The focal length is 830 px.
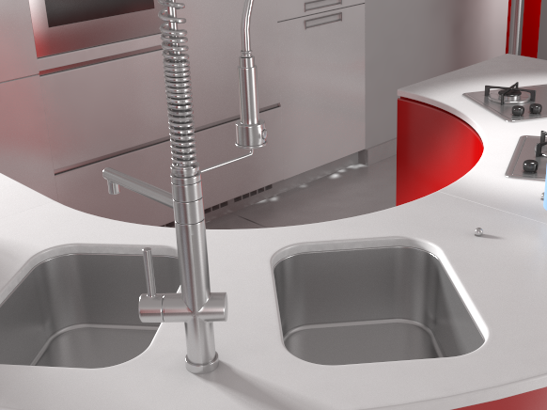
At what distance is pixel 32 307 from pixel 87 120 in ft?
5.77

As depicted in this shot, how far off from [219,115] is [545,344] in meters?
2.61

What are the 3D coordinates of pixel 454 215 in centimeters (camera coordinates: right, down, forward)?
(36, 2, 168)

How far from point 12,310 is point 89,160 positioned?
1.86m

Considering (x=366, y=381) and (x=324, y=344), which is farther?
(x=324, y=344)

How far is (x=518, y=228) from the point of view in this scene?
161cm

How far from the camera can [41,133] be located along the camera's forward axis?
311cm

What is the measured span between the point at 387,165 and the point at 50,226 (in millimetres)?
2957

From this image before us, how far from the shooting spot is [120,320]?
5.50 ft

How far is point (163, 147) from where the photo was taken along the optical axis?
11.5 feet

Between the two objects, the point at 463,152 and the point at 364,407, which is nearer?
the point at 364,407

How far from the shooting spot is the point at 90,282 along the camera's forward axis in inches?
65.1

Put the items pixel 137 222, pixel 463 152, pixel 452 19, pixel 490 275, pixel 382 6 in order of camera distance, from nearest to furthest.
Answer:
pixel 490 275
pixel 463 152
pixel 137 222
pixel 382 6
pixel 452 19

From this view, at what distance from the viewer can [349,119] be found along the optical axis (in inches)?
169

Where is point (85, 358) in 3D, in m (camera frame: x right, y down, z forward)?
(-0.36, 0.29, 1.59)

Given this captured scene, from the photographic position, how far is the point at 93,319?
1.69 metres

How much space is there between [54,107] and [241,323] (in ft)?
6.66

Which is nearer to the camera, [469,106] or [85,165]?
[469,106]

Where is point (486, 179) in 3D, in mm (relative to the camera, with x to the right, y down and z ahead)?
(471, -57, 1850)

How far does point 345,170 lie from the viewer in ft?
14.5

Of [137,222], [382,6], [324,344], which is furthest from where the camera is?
[382,6]

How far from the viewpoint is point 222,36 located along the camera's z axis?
3.58 m

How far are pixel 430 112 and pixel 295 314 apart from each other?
3.49 ft
